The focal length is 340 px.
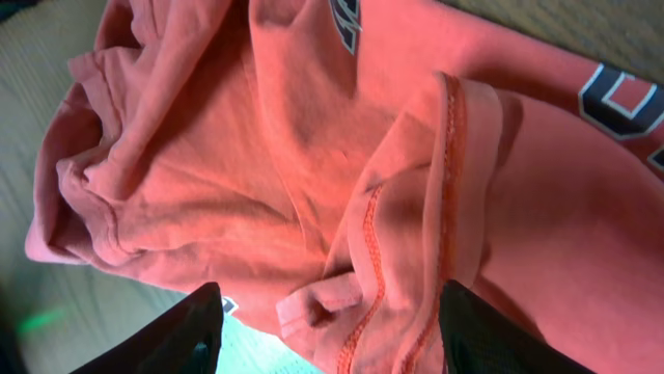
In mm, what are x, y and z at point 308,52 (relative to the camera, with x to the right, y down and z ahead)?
(-10, -67, 169)

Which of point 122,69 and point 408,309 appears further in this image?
point 122,69

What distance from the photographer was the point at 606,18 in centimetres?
14.3

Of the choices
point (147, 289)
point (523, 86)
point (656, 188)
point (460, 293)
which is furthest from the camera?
point (147, 289)

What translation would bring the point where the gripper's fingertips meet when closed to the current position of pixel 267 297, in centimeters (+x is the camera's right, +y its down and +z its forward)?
(-3.7, 3.2, 10.6)

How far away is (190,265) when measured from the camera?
8.26 inches

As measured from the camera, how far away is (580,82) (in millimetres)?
142

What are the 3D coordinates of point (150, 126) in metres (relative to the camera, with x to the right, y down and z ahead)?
(-0.103, -0.034, 0.193)

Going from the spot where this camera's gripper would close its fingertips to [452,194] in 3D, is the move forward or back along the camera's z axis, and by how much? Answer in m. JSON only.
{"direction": "forward", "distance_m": 0.037}

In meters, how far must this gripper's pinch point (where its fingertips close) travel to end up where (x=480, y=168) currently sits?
0.086

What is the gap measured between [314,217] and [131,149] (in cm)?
11.5

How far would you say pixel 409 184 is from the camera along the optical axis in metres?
0.141

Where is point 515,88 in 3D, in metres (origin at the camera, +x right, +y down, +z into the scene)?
(0.087, -0.045, 0.155)

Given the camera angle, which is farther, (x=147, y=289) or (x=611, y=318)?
(x=147, y=289)

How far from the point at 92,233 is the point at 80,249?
0.015 meters

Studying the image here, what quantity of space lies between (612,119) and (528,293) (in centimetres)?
8.0

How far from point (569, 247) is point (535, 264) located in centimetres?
1.4

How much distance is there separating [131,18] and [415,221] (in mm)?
222

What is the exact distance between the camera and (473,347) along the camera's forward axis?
0.075 metres

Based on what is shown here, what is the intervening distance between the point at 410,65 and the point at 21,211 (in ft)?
1.192

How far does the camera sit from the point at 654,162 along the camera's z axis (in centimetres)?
13.6

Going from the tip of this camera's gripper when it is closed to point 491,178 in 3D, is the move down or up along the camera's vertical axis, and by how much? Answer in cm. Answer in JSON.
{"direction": "up", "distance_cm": 3.8}

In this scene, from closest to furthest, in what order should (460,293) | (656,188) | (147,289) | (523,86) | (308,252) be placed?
(460,293), (656,188), (523,86), (308,252), (147,289)

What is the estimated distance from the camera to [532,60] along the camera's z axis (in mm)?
151

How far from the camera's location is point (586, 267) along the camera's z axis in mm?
134

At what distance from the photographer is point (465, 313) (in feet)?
0.257

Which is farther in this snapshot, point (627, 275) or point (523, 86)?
point (523, 86)
